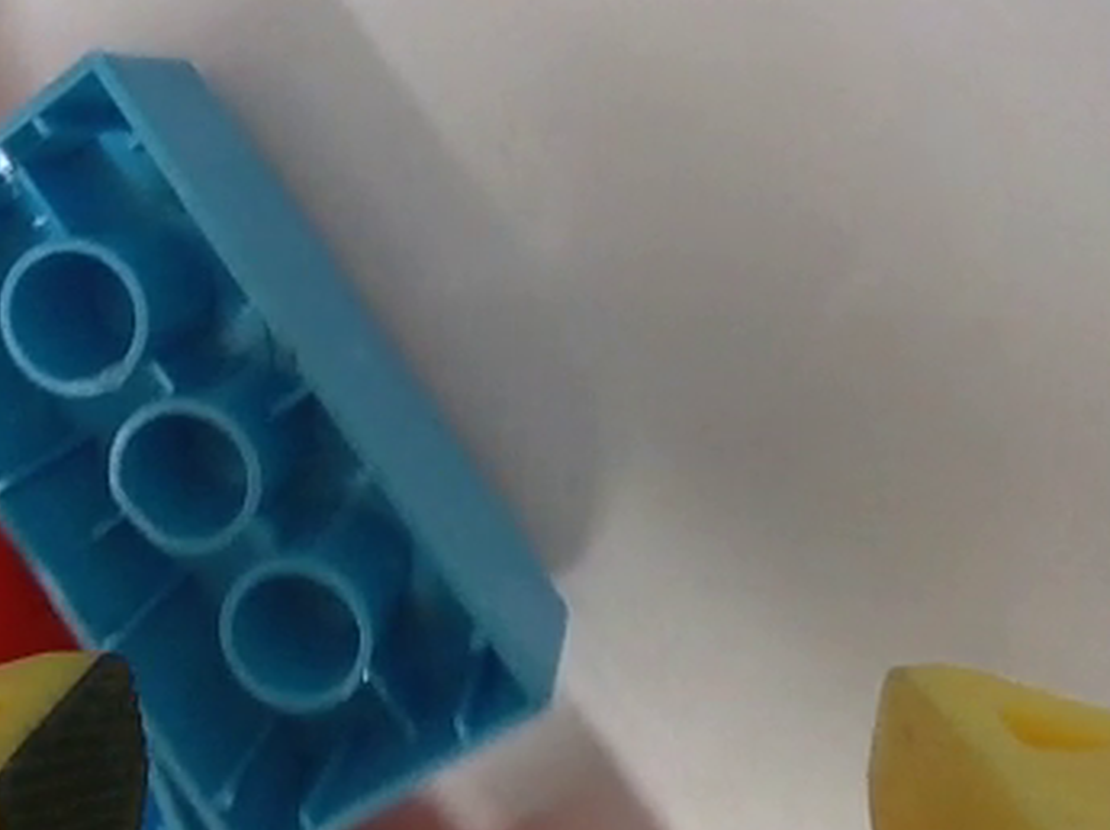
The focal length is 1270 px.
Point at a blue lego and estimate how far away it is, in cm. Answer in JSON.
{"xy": [107, 310], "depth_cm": 10.8}
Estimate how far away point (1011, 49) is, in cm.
11.1
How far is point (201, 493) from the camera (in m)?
0.107
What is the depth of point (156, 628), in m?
0.107
